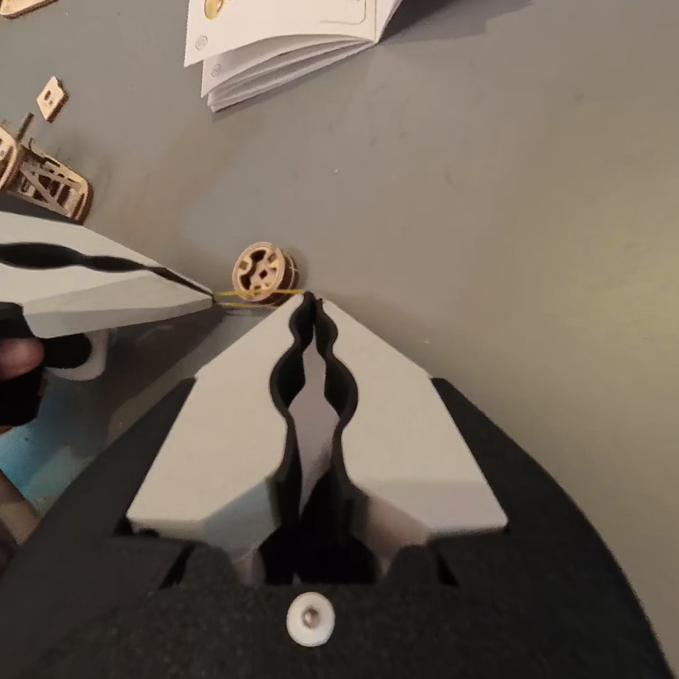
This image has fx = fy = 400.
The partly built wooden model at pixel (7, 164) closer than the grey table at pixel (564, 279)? No
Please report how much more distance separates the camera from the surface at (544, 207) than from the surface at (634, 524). 0.024 meters
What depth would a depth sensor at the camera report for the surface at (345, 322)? 0.118 meters
